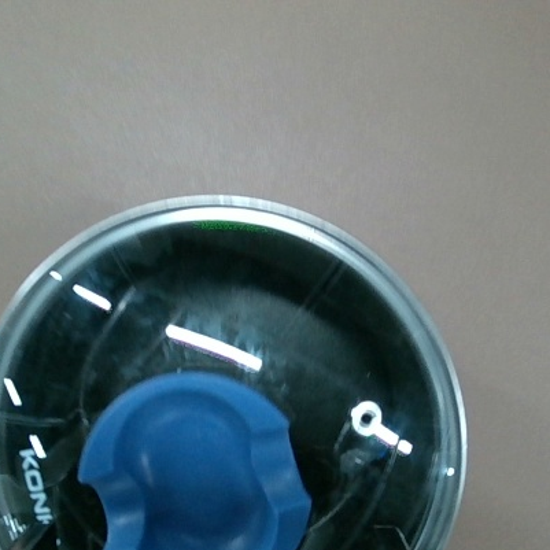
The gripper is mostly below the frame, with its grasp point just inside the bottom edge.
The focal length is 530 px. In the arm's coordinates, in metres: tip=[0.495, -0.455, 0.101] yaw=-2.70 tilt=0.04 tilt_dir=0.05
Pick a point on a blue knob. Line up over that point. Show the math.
Blue knob: at (194, 488)
Going straight down, the gripper lands at: (216, 536)
Gap right in the picture ≈ -0.004 m
Gap up in the picture ≈ 0.020 m
Picture right, in the arm's axes = (cos(yaw), sin(yaw)) = (cos(-2.70), sin(-2.70)) = (-0.904, -0.427)
Picture up, in the arm's axes = (-sin(yaw), cos(yaw)) = (0.427, -0.904)
Move = gap right × picture right + gap up × picture up = -0.004 × (-0.904, -0.427) + 0.020 × (0.427, -0.904) = (0.012, -0.016) m
Goal = tip + move = (0.495, -0.455) + (0.012, -0.016) = (0.507, -0.471) m
Length of the move = √(0.012² + (-0.016)²) = 0.02000 m
Lined up already (within 0.02 m)? 0.02000 ≥ 0.02, so no
